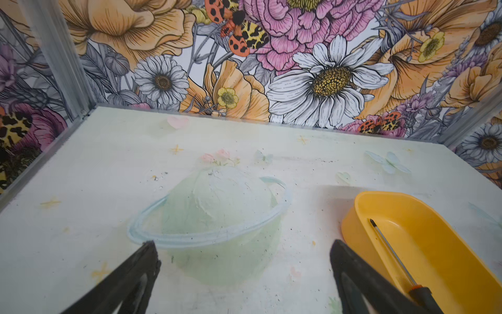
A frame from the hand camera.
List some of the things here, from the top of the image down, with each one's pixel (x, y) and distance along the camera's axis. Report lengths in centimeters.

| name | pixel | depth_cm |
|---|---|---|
| yellow plastic bin | [435, 256] | 28.8 |
| black screwdriver | [422, 295] | 24.2 |

